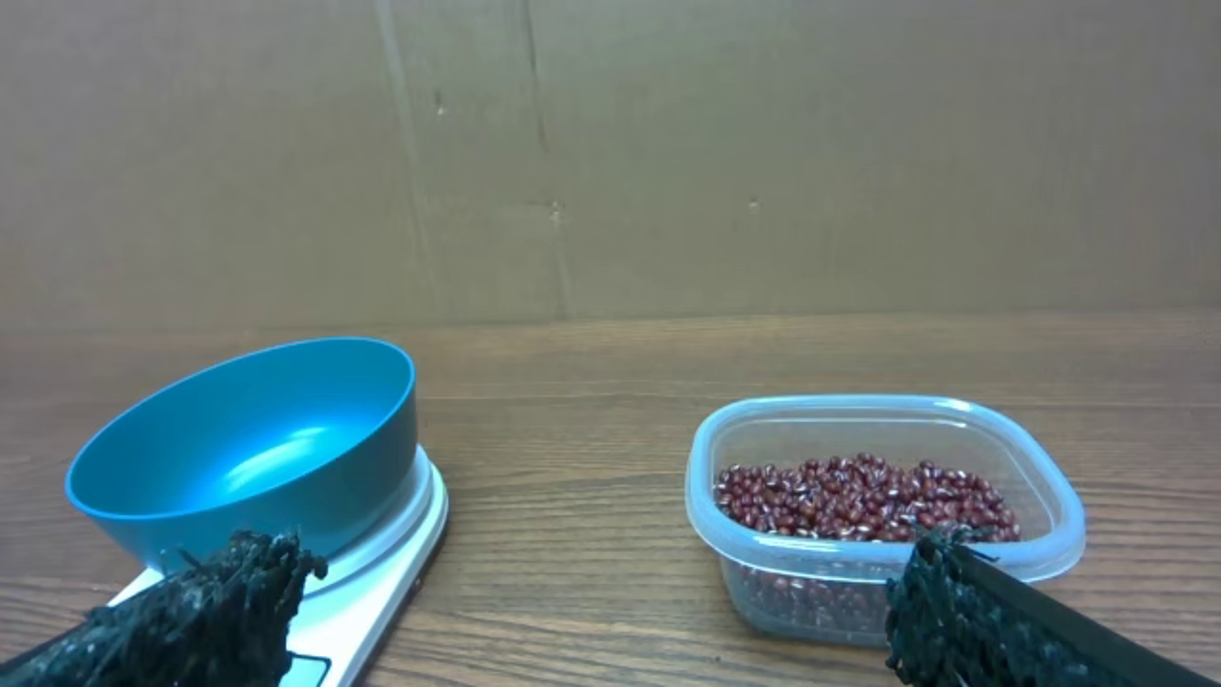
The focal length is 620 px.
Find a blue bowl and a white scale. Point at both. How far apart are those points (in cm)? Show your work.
Blue bowl: at (264, 447), depth ≈ 39.6 cm
White scale: at (353, 600), depth ≈ 30.7 cm
Offset across the image ≈ 11.2 cm
Depth offset = 39.6 − 30.7 = 8.9 cm
Total distance = √(offset across the image² + depth offset²) = √(11.2² + 8.9²) = 14.3 cm
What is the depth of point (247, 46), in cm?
59.6
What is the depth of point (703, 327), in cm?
60.2
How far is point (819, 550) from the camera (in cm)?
23.9
